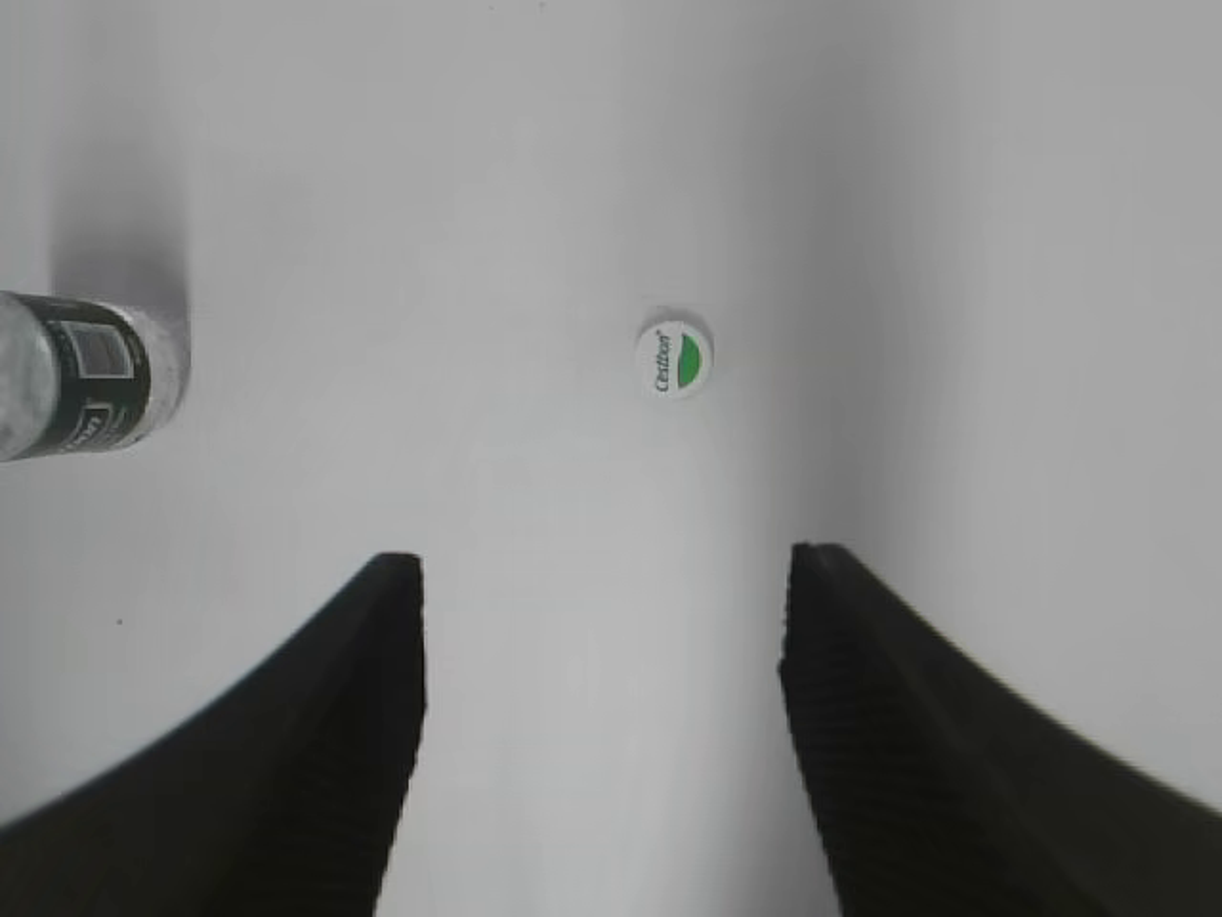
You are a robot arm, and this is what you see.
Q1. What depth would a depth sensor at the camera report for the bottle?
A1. 32.9 cm

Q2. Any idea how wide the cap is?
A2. 3.0 cm

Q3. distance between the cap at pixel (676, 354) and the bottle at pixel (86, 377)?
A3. 21.1 cm

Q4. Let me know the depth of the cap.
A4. 36.5 cm

